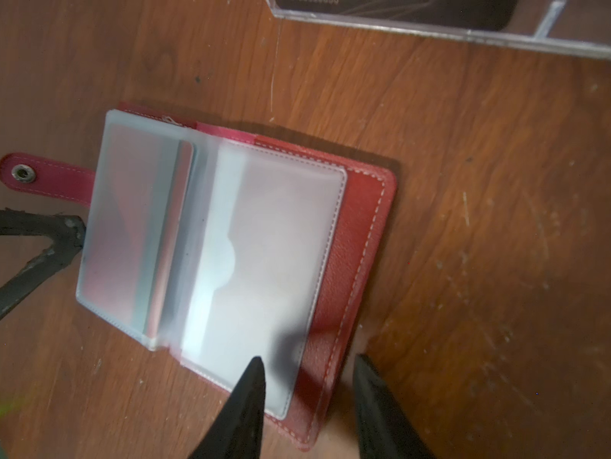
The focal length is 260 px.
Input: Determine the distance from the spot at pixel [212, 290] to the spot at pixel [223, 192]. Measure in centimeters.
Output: 3.9 cm.
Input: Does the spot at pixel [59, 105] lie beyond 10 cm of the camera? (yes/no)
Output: Yes.
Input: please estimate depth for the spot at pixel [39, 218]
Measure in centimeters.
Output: 13.3 cm.
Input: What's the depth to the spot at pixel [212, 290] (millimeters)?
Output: 111 mm.
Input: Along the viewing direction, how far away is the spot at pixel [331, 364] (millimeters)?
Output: 97 mm.
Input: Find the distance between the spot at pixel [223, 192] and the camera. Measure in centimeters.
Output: 10.7 cm.
